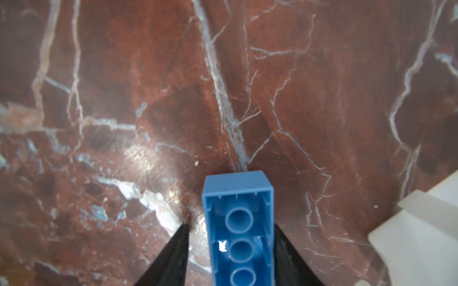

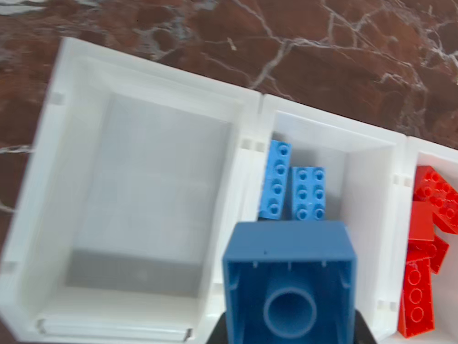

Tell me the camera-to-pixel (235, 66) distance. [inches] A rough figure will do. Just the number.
11

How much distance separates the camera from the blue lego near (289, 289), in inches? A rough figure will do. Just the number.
3

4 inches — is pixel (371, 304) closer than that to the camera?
No

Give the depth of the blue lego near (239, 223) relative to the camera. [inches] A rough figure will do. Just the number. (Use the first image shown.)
3

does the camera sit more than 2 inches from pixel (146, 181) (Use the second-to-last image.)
Yes

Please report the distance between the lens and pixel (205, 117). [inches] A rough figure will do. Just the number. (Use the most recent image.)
11

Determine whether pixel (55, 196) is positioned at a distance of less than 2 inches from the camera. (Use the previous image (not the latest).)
No

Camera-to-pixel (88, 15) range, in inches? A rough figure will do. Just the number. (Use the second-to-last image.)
3

